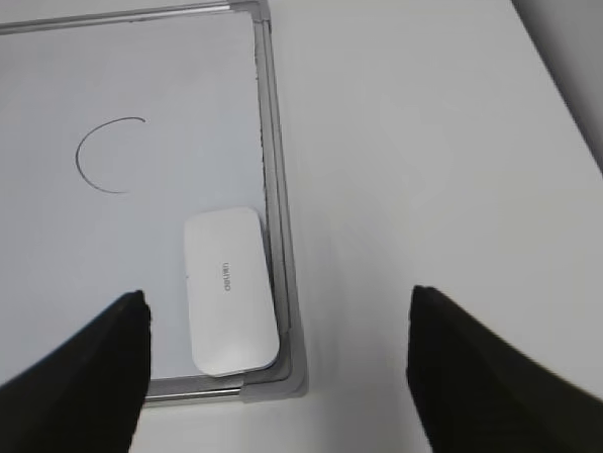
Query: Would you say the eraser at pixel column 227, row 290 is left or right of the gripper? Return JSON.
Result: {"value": "left"}
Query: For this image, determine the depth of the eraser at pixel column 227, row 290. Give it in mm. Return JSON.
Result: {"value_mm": 340}
